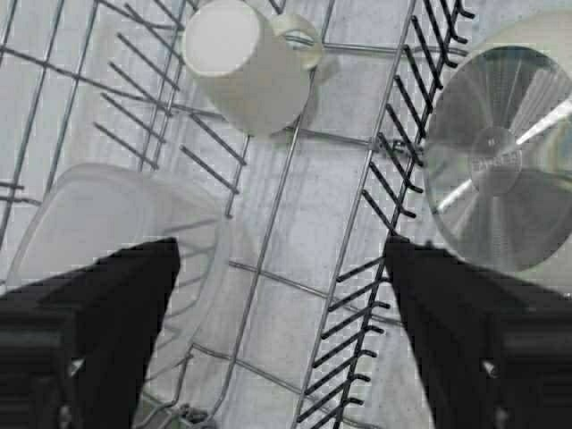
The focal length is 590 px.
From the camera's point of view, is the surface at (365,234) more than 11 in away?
yes

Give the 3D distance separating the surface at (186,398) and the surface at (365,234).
Going straight from the surface at (186,398) to the surface at (365,234) covers 8.8 in.

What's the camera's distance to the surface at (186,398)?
The estimated depth of the surface at (186,398) from the camera is 21.1 in.

